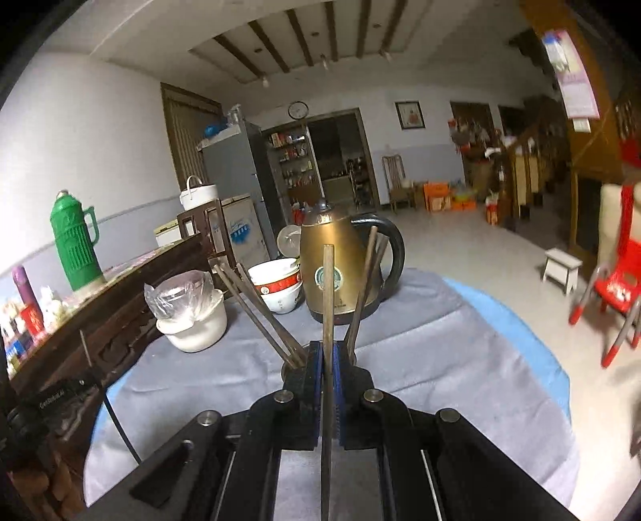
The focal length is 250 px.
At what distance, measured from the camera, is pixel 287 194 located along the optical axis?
4021 millimetres

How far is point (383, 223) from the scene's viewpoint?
43.7cm

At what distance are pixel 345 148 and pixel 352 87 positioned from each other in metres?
1.28

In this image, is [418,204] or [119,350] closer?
[119,350]

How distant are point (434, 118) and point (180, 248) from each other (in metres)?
4.85

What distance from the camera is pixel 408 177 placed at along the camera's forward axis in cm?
413.8

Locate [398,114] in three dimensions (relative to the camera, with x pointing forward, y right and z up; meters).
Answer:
(3.632, 1.360, 3.106)

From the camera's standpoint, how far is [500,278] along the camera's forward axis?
4.976ft

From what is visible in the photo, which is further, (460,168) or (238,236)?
(460,168)

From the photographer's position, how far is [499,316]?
365 millimetres

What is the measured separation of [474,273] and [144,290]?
6.640 ft

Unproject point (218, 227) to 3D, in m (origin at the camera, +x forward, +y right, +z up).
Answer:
(1.550, -0.721, 0.381)

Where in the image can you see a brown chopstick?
[327,297]

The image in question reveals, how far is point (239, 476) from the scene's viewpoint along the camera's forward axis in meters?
0.05

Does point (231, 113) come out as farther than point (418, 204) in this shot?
No

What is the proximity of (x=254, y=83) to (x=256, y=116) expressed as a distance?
84.2 centimetres

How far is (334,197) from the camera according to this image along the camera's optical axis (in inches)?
191.21

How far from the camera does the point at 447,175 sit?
4024 millimetres
